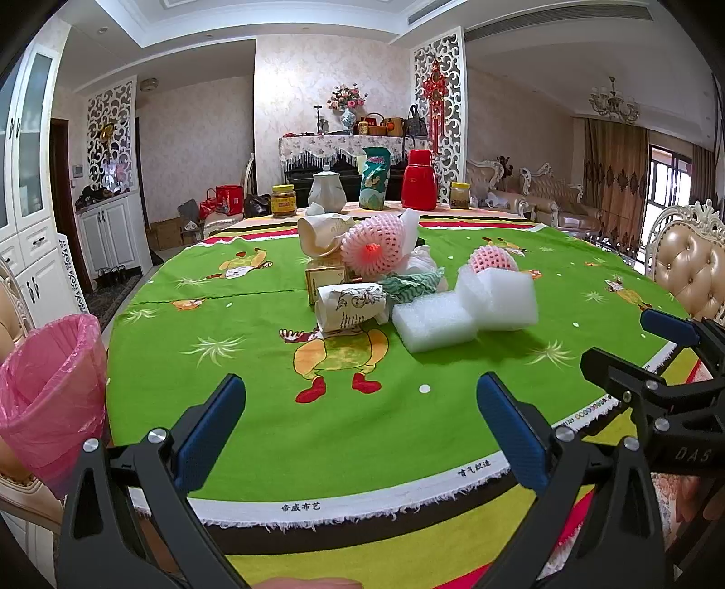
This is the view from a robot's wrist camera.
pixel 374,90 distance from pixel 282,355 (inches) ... 129.6
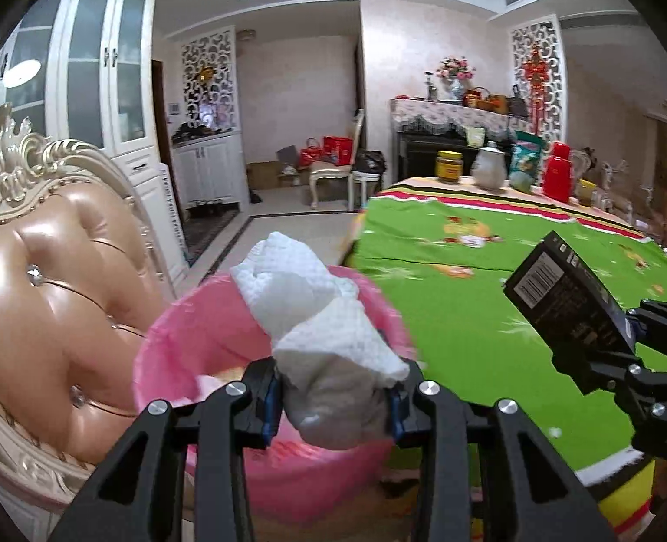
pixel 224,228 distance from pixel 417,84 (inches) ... 100.6
